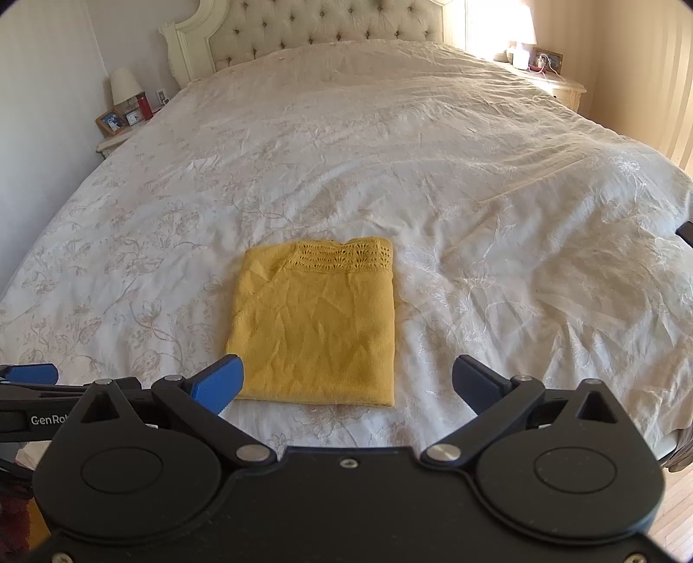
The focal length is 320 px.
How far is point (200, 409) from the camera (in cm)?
7.0
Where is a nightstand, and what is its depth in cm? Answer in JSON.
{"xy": [566, 90], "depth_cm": 119.1}
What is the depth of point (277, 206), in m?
0.563
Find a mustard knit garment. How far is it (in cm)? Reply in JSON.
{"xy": [314, 305], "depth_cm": 38.9}
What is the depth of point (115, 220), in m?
0.613
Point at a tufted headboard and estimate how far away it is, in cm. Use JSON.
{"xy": [225, 33], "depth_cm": 122.9}
